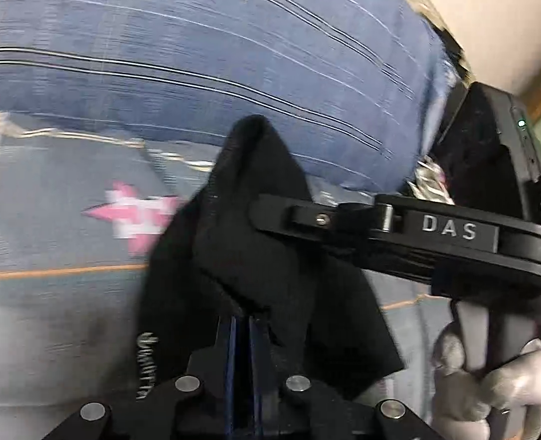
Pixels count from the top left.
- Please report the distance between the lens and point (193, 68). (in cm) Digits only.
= 36.8
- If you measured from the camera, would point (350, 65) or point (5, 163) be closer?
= point (5, 163)
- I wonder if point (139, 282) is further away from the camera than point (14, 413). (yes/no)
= Yes
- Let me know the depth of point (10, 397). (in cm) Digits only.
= 11.3
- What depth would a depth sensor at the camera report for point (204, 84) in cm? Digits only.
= 39.0
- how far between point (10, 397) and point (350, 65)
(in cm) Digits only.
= 63.6
